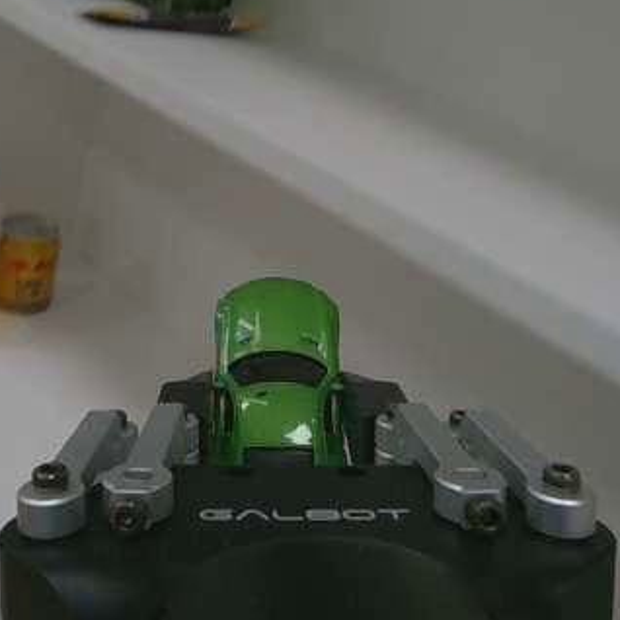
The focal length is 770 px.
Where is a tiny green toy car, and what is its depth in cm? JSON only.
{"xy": [277, 326], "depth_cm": 21.8}
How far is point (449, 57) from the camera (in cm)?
53.6
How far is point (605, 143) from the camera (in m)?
0.468
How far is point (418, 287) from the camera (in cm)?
56.4
